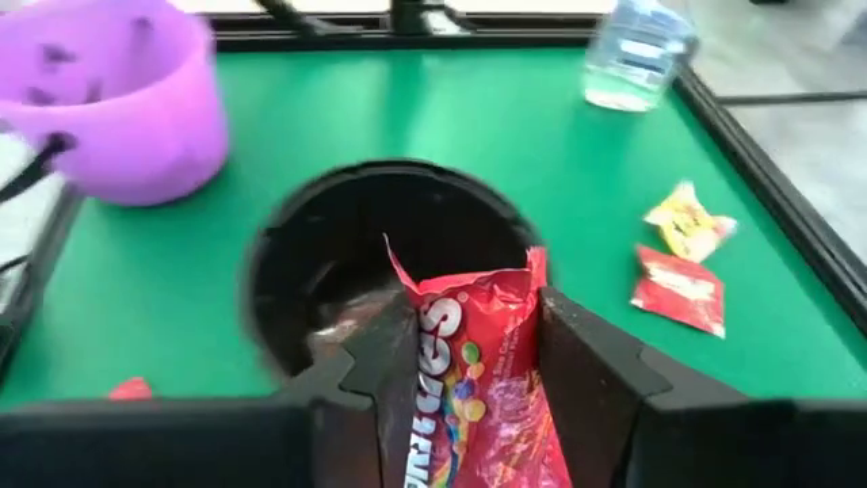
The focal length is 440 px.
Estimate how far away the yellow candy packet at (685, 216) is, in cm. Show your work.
Actual size ~ 6.9 cm
Opposite edges: (668, 198), (716, 249)
Size in pixels = sqrt((716 - 668)**2 + (249 - 198)**2) = 70 px
Depth = focal length * actual size / size in pixels = 440 * 6.9 / 70 = 43.4 cm
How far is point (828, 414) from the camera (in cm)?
3.6
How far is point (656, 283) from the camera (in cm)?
40.3
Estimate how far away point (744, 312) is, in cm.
40.6
